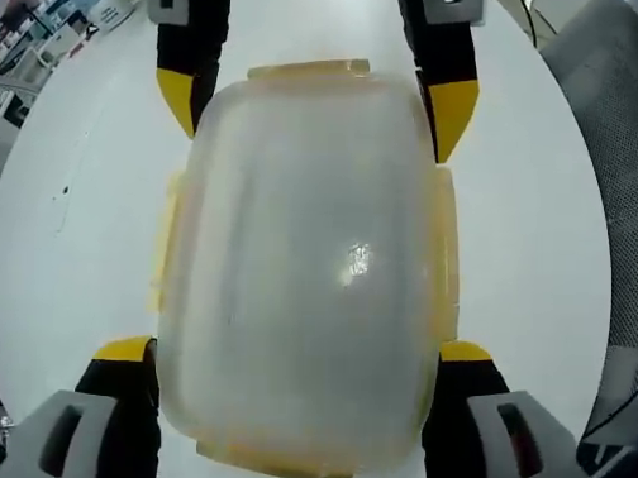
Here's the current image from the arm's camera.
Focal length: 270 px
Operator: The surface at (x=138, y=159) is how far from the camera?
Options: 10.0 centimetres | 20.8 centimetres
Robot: 20.8 centimetres
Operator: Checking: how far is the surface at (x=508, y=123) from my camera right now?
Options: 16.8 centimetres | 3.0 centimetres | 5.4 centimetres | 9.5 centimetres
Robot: 16.8 centimetres
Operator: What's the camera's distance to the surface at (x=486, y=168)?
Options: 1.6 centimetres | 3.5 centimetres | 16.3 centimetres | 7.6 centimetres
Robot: 16.3 centimetres
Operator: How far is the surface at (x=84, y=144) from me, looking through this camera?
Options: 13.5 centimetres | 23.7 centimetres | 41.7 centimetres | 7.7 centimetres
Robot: 23.7 centimetres
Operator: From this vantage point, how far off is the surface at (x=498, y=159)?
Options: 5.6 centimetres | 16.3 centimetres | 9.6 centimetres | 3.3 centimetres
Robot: 16.3 centimetres
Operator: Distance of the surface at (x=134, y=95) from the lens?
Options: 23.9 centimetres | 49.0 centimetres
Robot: 23.9 centimetres
